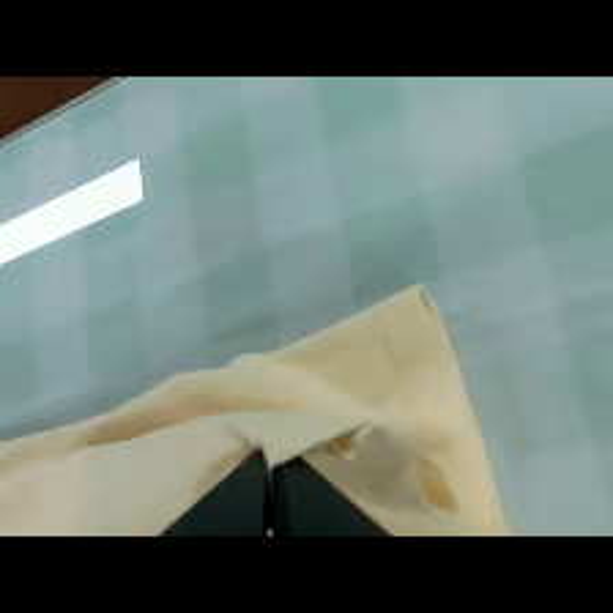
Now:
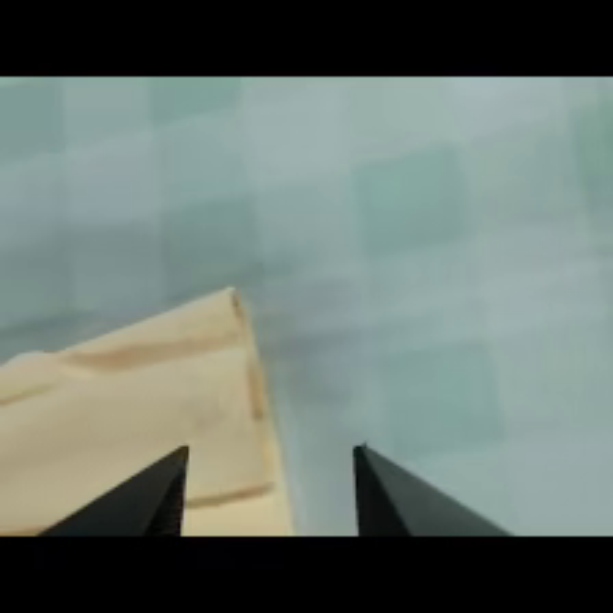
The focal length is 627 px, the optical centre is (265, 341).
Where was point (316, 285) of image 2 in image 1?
[507, 274]
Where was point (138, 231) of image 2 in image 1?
[335, 236]
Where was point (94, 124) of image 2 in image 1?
[293, 147]
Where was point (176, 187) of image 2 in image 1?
[369, 194]
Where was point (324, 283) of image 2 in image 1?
[516, 271]
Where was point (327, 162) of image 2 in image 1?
[514, 156]
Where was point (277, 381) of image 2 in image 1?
[472, 366]
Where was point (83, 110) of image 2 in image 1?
[283, 136]
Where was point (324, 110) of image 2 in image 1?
[510, 107]
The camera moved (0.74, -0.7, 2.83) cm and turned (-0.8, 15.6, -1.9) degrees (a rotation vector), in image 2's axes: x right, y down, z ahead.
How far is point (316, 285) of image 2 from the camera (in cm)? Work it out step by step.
Same point in image 1: (507, 274)
Lens distortion: small
Corrected for the turn = (507, 274) rotated by (0.8, -15.6, 1.9) degrees = (328, 274)
Shift in x = 328 − 316 = 12 px
Pixels from centre = 328 − 265 = 63 px
Depth = (focal length × move right − pixels from centre × move ahead) ÷ shift = (627 × 0.74 − 63 × 2.83) ÷ 12 = (463.98 − 178.29) ÷ 12 = 285.69 ÷ 12 = 23.8 cm
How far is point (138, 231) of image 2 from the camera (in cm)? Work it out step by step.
Same point in image 1: (335, 236)
Lens distortion: small
Corrected for the turn = (335, 236) rotated by (0.8, -15.6, 1.9) degrees = (167, 226)
Shift in x = 167 − 138 = 29 px
Pixels from centre = 167 − 265 = -98 px
Depth = (focal length × move right − pixels from centre × move ahead) ÷ shift = (627 × 0.74 − (-98) × 2.83) ÷ 29 = (463.98 − (-277.34)) ÷ 29 = 741.32 ÷ 29 = 25.6 cm
